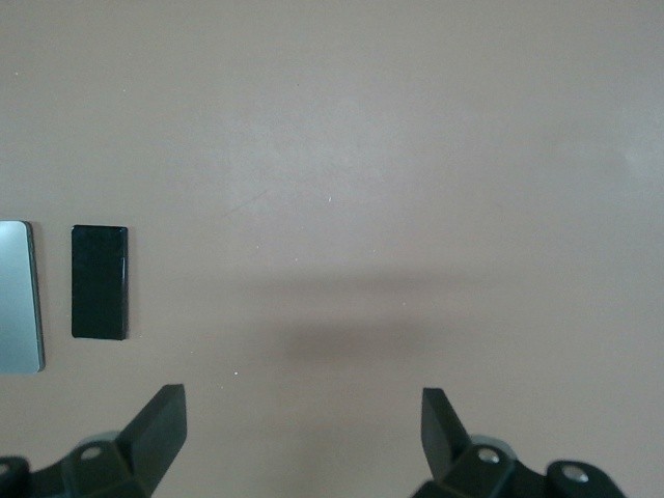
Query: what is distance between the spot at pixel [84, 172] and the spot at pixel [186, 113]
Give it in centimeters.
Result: 16.0 centimeters
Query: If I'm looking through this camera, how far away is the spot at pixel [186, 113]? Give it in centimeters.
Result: 53.0 centimeters
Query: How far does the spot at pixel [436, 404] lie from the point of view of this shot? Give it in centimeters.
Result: 13.3 centimeters
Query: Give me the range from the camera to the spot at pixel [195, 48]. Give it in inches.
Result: 20.6 inches
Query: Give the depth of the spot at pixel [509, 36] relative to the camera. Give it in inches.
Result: 20.7 inches
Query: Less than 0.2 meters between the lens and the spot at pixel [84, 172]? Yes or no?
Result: No
